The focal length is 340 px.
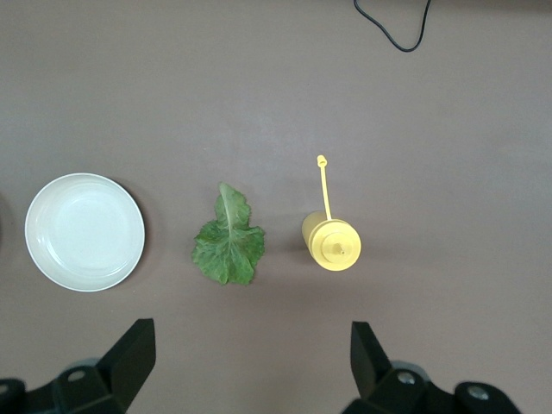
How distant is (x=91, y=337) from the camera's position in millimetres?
587

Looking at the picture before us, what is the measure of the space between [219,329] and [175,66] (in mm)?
455

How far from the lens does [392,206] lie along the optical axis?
22.47 inches

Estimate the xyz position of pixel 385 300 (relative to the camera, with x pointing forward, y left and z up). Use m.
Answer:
(0.583, -0.187, -0.162)

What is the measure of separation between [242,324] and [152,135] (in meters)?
0.361

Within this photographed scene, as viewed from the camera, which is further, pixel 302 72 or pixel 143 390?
pixel 143 390

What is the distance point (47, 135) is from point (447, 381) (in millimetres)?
821

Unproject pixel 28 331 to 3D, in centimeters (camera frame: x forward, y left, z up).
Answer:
(58.6, 44.3, -21.8)

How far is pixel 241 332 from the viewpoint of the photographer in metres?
0.588

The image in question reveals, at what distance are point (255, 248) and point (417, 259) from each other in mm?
282

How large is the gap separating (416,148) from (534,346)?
1.358 feet

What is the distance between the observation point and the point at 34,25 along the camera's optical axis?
0.548m

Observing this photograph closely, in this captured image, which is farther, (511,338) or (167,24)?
(511,338)

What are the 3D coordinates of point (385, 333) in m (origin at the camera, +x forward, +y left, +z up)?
(0.588, -0.191, -0.221)

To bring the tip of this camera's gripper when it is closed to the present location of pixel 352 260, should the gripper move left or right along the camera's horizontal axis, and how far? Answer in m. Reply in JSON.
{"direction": "right", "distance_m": 0.100}

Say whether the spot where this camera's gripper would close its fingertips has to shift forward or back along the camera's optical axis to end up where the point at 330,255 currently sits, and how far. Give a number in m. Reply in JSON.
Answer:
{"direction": "forward", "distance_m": 0.243}

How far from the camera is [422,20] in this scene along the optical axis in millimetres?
548

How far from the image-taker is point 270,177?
567 millimetres

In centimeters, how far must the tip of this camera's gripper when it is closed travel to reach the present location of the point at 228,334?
46.0

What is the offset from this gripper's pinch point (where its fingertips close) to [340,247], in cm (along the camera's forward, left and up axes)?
(24.4, -8.7, 1.3)

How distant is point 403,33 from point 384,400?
1.963 feet

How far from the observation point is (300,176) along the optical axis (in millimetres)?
567

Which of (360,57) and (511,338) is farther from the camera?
(511,338)

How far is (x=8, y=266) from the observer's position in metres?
0.577

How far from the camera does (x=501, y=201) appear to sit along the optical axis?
571mm
